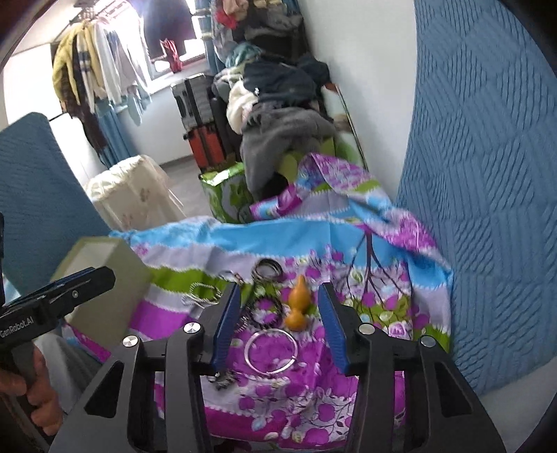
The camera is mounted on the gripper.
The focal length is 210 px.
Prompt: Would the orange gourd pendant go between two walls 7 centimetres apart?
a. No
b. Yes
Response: b.

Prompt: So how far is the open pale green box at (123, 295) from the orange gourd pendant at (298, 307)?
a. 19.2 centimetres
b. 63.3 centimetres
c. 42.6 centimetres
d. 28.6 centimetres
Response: d.

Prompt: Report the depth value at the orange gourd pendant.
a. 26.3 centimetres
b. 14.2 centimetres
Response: a.

